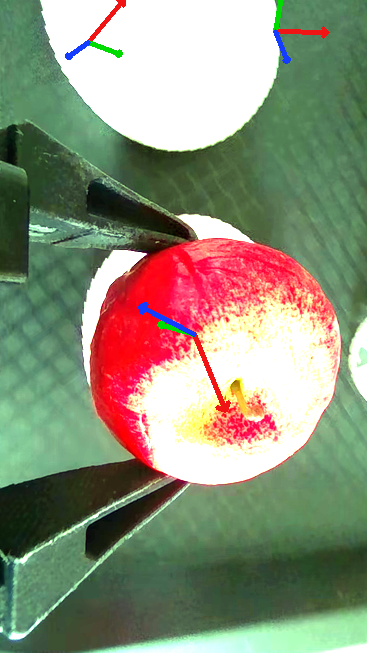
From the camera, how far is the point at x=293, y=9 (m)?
It's about 0.182 metres away.
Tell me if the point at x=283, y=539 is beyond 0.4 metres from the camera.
No
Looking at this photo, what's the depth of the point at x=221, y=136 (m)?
Roughly 0.160 metres.
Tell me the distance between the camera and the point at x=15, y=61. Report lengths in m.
It's 0.145 metres away.
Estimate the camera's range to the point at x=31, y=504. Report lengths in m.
Depth: 0.080 metres.
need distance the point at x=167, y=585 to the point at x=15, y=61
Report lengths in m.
Around 0.259 metres, point to point.
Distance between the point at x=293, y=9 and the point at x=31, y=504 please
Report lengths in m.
About 0.253 metres.
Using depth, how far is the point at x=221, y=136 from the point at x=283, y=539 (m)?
It's about 0.224 metres.
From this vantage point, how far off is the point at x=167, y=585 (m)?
Close to 0.178 metres.
